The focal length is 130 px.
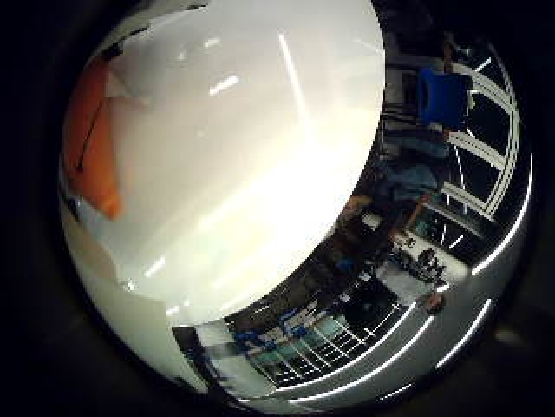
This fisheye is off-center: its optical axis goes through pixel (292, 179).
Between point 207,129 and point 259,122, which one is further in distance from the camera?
point 259,122

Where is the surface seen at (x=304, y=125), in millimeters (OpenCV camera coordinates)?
(10, -52, 127)

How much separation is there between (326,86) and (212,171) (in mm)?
142

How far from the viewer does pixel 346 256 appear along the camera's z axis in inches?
44.99

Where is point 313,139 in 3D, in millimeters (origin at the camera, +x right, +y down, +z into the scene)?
(21, -41, 140)

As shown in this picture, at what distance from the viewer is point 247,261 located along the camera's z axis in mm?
151

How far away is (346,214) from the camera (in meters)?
1.034

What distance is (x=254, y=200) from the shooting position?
12.5cm

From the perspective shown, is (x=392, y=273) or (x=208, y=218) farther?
(x=392, y=273)

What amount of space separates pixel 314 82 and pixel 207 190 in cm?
14.3

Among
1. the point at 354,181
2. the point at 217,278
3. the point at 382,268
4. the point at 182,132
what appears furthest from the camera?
the point at 382,268

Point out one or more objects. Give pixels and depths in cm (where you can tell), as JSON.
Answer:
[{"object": "white table", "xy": [243, 157], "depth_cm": 10.4}, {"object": "blue chair", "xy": [444, 96]}]

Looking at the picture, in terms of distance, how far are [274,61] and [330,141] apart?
0.108 metres

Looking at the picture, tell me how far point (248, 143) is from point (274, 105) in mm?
40

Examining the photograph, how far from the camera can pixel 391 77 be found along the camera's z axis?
1357 millimetres

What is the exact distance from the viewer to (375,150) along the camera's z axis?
1801mm

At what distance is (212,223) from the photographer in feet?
0.350

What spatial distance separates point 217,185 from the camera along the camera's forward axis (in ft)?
0.325
